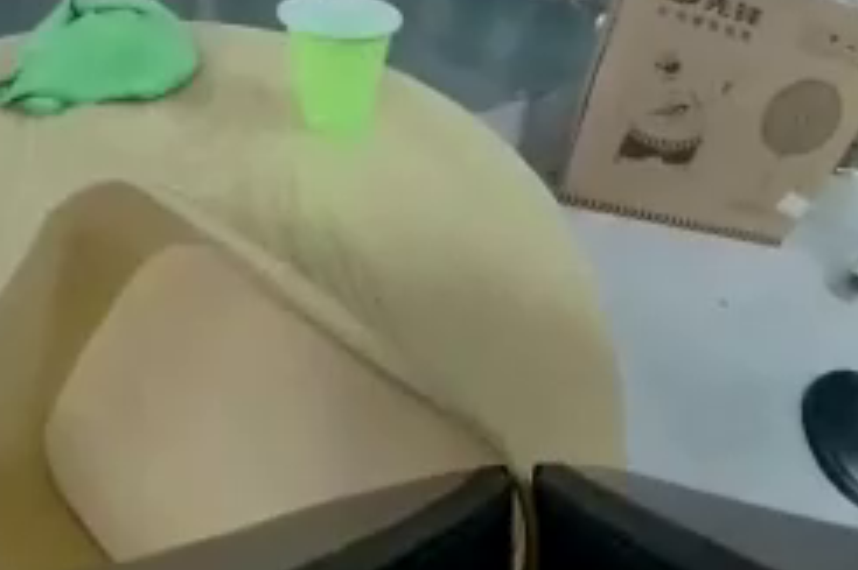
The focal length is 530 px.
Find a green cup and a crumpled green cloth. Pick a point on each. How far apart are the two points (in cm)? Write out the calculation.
Green cup: at (337, 61), depth ~ 30.6 cm
Crumpled green cloth: at (99, 50), depth ~ 32.2 cm
Offset in the image plane ~ 19.7 cm
Depth offset = 32.2 - 30.6 = 1.6 cm
Distance = sqrt(offset in the image plane**2 + depth offset**2) = sqrt(19.7**2 + 1.6**2) = 19.8 cm
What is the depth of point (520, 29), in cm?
204.1
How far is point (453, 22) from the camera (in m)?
1.954
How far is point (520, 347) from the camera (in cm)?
24.3
